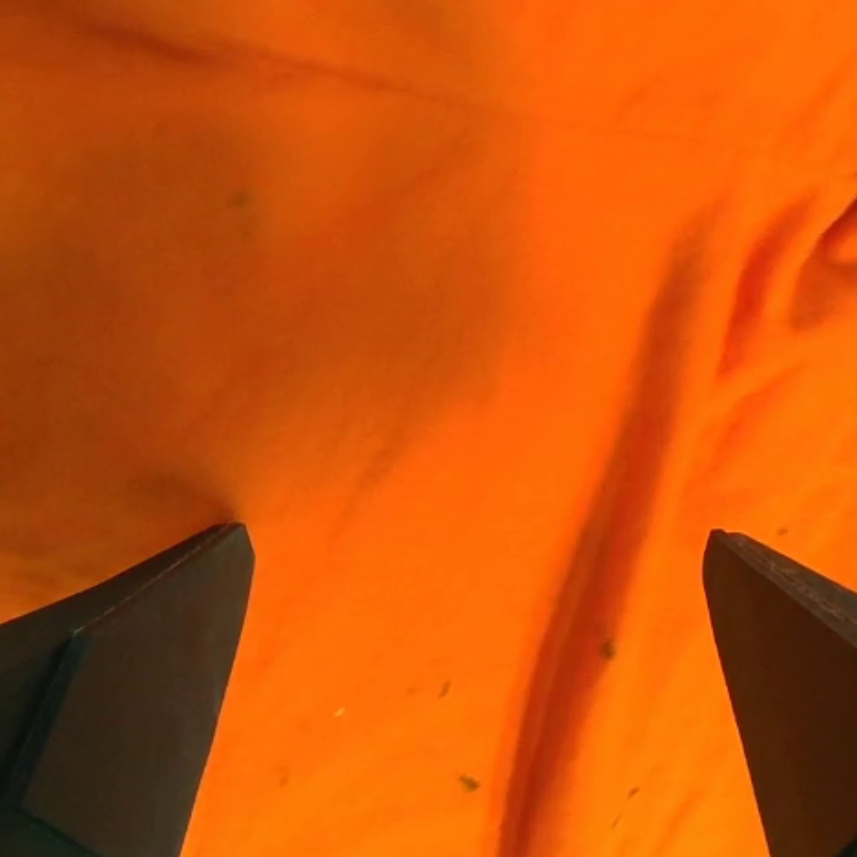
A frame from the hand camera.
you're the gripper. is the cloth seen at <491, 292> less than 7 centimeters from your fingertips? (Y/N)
Y.

